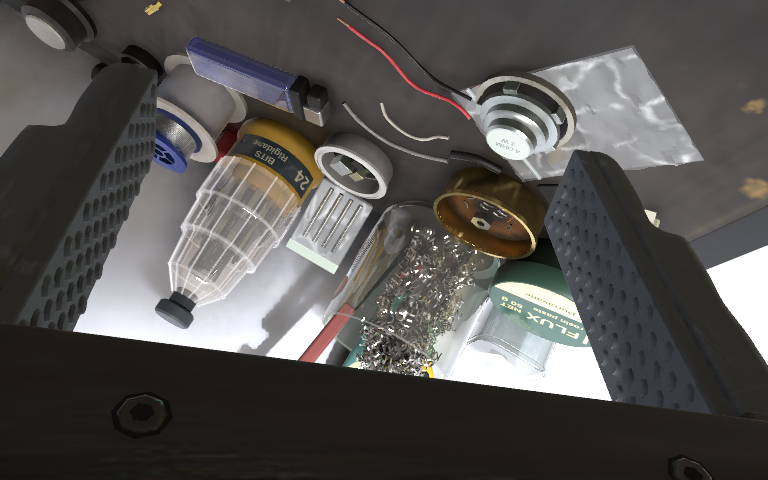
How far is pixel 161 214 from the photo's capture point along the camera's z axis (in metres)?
0.443

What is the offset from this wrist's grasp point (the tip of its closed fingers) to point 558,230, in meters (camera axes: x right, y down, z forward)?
(0.042, 0.017, 0.002)

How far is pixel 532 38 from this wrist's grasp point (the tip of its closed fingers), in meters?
0.132

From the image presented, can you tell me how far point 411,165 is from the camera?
0.375 m

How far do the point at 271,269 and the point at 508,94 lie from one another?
225 mm

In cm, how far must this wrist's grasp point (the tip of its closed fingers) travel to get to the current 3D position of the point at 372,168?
22.0

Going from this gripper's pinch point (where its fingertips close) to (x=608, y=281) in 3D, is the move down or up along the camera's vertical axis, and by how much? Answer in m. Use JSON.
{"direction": "down", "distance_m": 0.027}

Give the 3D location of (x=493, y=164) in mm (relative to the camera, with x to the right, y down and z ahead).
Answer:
(52, -36, 334)

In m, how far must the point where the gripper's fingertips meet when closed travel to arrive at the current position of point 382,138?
0.214

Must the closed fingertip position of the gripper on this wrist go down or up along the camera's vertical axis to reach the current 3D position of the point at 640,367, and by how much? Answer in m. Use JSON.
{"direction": "down", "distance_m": 0.040}

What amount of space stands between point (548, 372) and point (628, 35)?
0.282m

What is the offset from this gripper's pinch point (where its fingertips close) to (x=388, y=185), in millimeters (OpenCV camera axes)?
(6, -12, 256)

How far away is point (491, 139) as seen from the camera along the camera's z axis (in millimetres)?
284

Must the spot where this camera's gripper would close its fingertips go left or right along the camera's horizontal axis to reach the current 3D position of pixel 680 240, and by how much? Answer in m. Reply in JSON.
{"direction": "right", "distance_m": 0.058}

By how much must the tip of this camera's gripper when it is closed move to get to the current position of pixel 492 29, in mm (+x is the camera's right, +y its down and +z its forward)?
(45, -60, 111)

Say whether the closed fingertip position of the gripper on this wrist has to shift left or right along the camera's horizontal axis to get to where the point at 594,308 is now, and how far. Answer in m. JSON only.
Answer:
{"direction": "right", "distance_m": 0.043}

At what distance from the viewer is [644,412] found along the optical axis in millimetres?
72

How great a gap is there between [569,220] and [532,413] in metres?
0.087

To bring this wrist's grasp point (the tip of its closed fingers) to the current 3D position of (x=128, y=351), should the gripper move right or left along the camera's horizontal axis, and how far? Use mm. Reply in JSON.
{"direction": "left", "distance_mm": 19}

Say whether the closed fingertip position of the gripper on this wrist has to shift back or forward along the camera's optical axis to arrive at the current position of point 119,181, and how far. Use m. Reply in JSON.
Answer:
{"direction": "back", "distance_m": 0.034}
